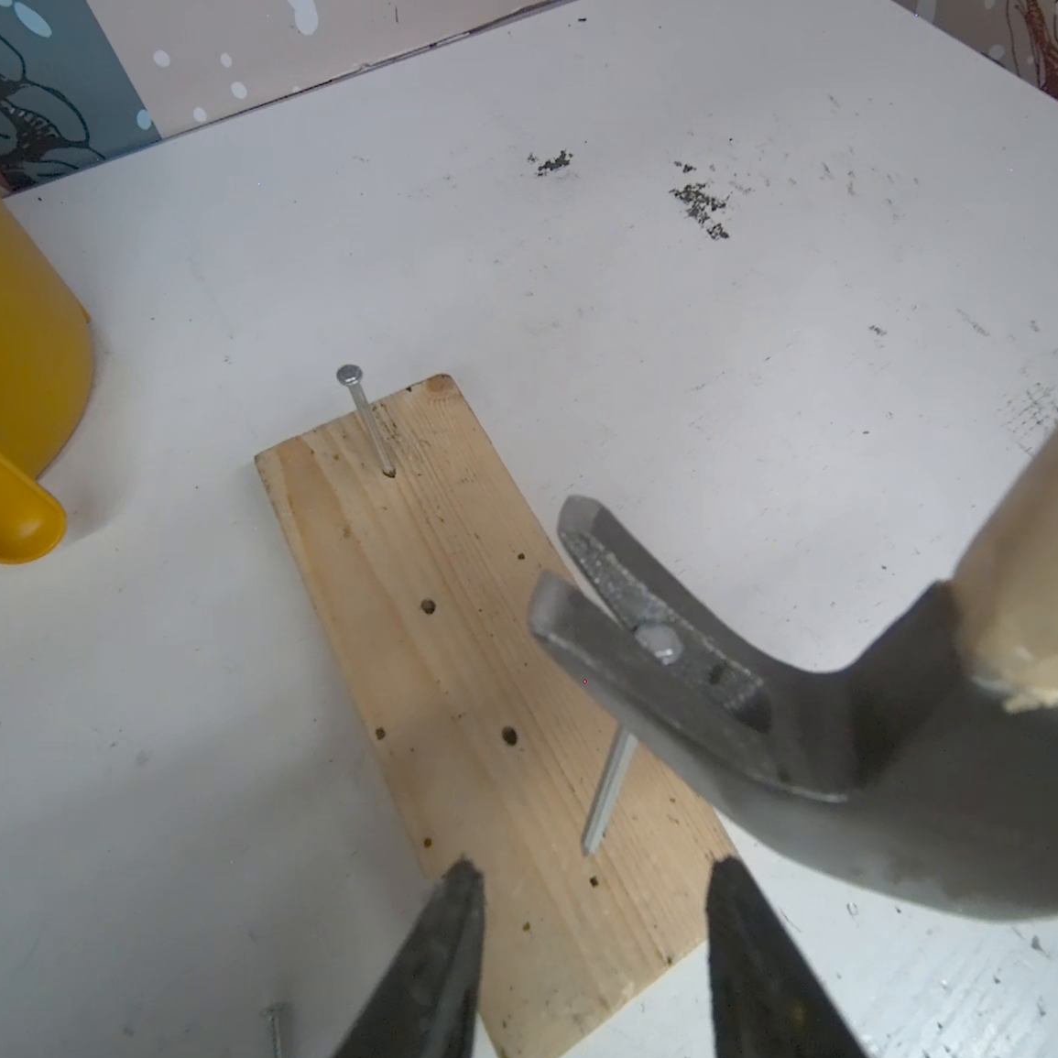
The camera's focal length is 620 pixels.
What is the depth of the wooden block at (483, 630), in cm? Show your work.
True span ≈ 20.0 cm
Edge pixels: (388, 397), (633, 996)
Span in the image = √((633 - 388)² + (996 - 397)²) = 647 px
Distance = focal length · true span / span in the image = 620 · 20.0 / 647 = 19.2 cm
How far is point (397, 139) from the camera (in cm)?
37.7
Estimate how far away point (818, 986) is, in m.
0.070
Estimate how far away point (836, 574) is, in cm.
26.1
